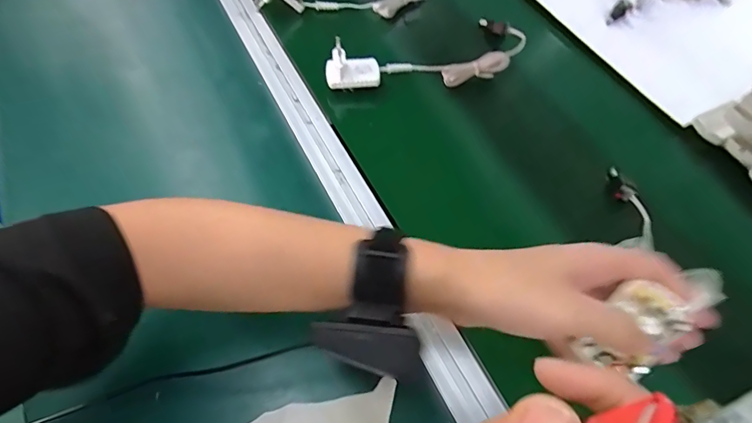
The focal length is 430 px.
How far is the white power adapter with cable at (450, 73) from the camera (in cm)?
50.9
